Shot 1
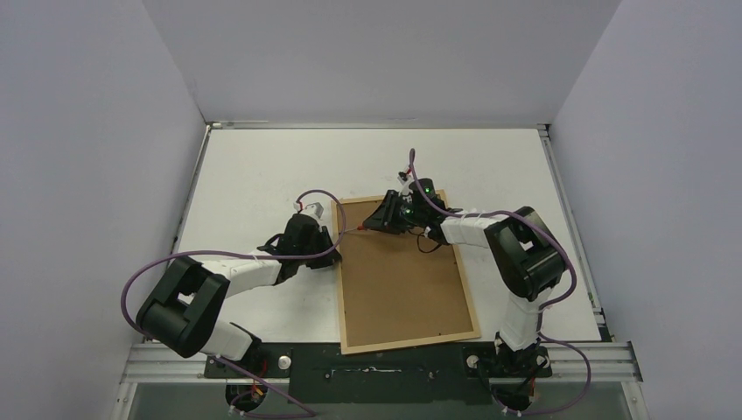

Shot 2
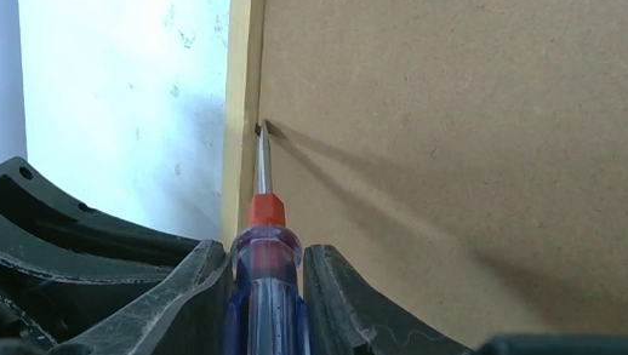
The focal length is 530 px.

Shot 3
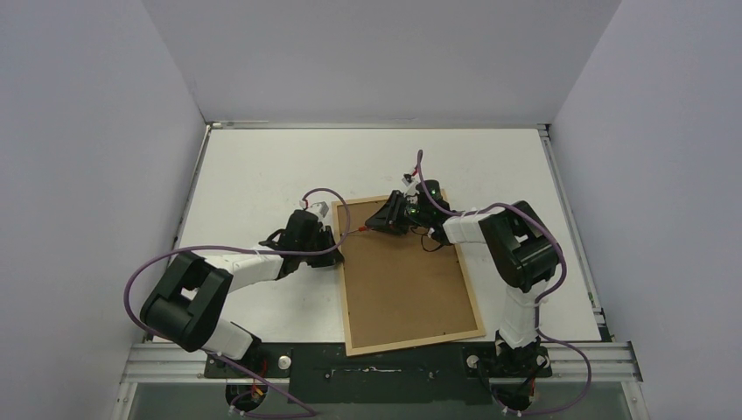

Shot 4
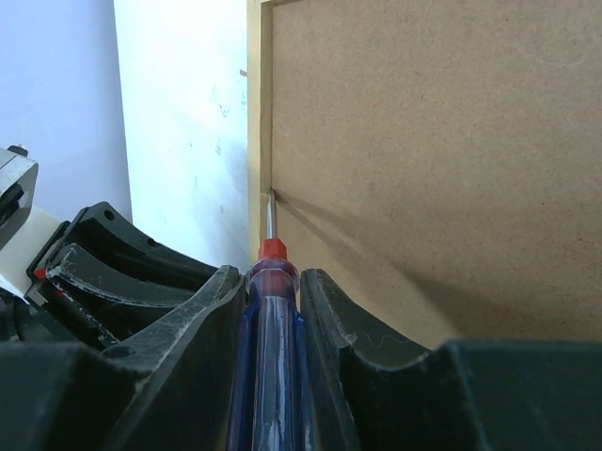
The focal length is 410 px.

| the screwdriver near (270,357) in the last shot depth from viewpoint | 10.5 centimetres |
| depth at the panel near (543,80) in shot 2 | 13.8 centimetres |
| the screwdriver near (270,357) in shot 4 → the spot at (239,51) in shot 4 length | 20.6 centimetres |
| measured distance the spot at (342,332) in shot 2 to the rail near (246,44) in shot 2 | 16.4 centimetres |
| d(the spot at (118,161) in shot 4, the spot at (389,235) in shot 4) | 60.1 centimetres |
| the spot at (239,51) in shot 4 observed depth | 25.1 centimetres |
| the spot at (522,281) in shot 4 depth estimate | 11.9 centimetres |
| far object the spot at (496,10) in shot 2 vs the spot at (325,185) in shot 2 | The spot at (325,185) in shot 2 |
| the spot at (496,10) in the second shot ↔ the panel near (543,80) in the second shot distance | 2.3 centimetres |
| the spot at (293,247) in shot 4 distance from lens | 22.7 centimetres |
